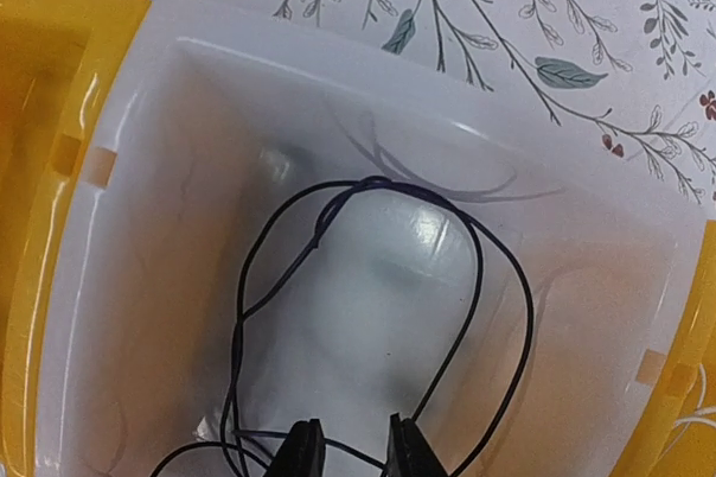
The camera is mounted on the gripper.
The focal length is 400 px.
Relative to my gripper, is the yellow plastic bin at pixel (39, 137) on the left or the right?
Answer: left
Using the camera on my hand, how far up or down is the yellow plastic bin at pixel (39, 137) from where I point in inches? Number only. Count down as positive.
Answer: -2.5
The yellow plastic bin at pixel (39, 137) — how far ahead of the fingertips along the approach axis in inches? Number only.
Answer: 3.1
